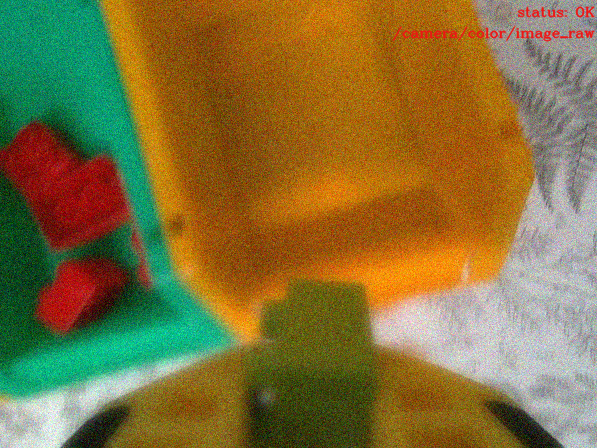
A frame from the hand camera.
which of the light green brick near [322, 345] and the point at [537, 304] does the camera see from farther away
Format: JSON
{"answer": "point at [537, 304]"}
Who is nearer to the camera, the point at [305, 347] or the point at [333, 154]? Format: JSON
{"answer": "point at [305, 347]"}
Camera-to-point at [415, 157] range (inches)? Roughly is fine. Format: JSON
{"answer_in": 7}
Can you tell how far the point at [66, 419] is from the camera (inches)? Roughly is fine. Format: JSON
{"answer_in": 8}
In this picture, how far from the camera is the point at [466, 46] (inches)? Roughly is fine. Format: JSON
{"answer_in": 5}
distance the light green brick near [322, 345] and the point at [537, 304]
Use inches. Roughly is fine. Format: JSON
{"answer_in": 7}
